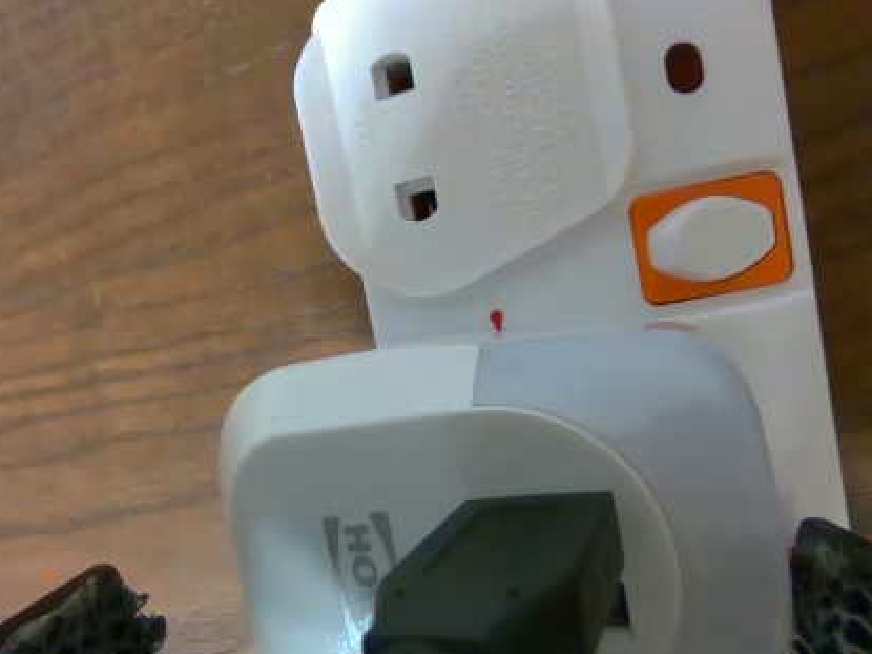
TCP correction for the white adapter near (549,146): Right by 0.6 inches, up by 2.3 inches
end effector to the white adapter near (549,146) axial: 1.0 inches
